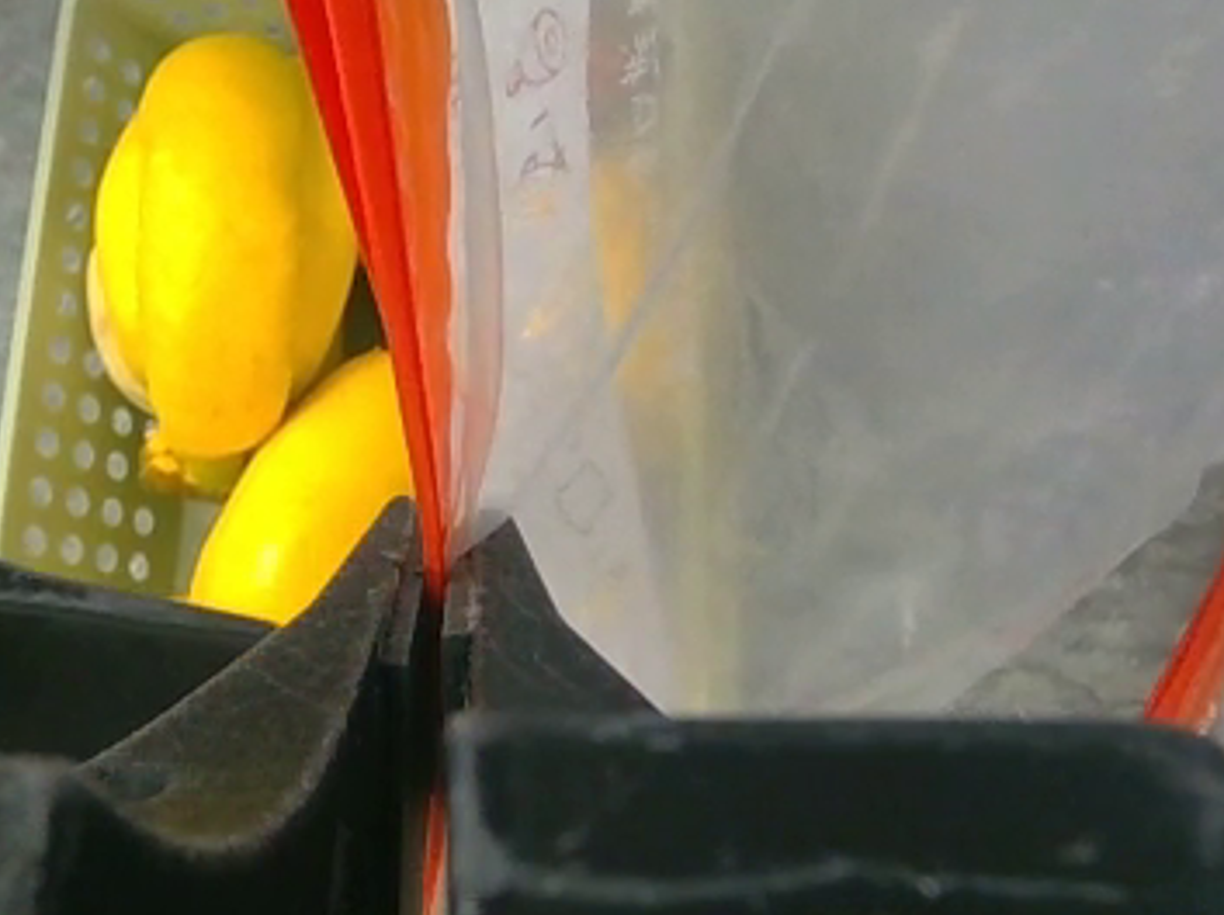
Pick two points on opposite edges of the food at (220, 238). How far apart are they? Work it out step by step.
Physical size ≈ 12.9 cm
Edge pixels: (220, 36), (220, 483)
Size in the image = 483 - 36 = 447 px
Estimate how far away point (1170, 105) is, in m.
0.378
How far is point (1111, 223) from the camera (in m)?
0.375
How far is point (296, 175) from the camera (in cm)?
36.9
